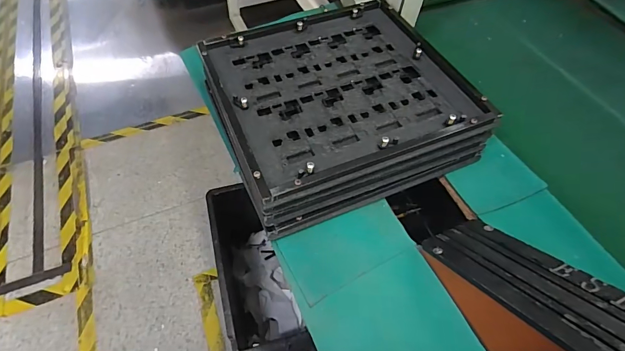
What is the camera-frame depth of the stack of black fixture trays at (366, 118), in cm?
48.3
